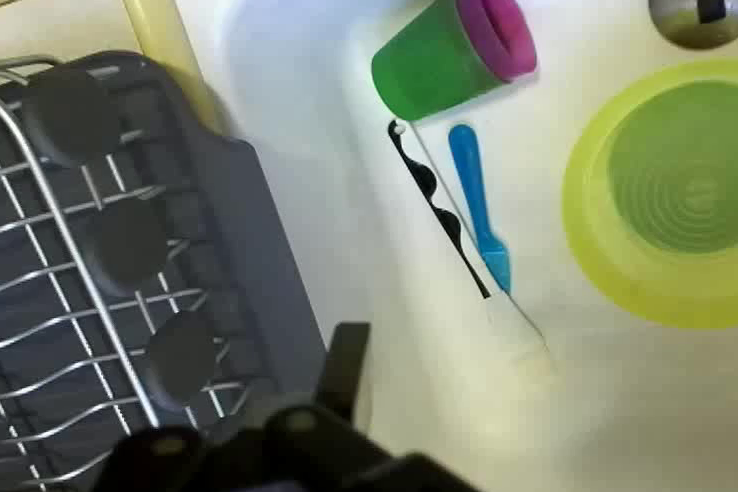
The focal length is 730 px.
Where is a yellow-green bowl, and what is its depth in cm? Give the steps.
Position in the image: (706, 287)
Edges: (711, 60), (711, 328)
Size in pixels = 328 − 60 = 268 px
Physical size ≈ 18.2 cm
Depth = focal length × physical size ÷ size in pixels = 730 × 18.2 ÷ 268 = 49.6 cm
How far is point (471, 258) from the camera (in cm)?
60.3
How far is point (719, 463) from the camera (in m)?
0.596
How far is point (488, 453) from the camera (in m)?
0.655
